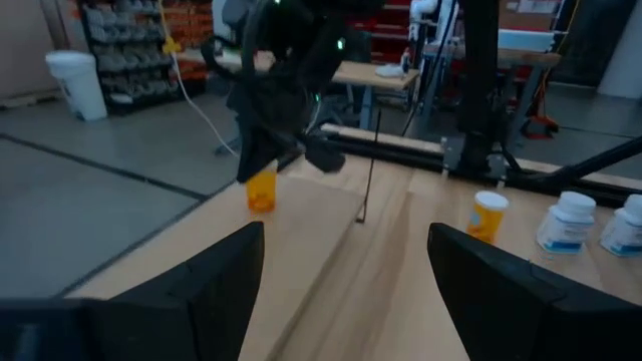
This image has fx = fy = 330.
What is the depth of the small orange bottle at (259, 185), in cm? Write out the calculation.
True span ≈ 3.8 cm
Opposite edges: (246, 185), (275, 187)
Span in the image = √((275 − 246)² + (187 − 185)²) = 29 px
Distance from the camera = focal length × true span / span in the image = 330 × 3.8 / 29 = 43.2 cm
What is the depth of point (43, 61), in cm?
361.9
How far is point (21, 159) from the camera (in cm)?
246.8
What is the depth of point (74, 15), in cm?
342.4
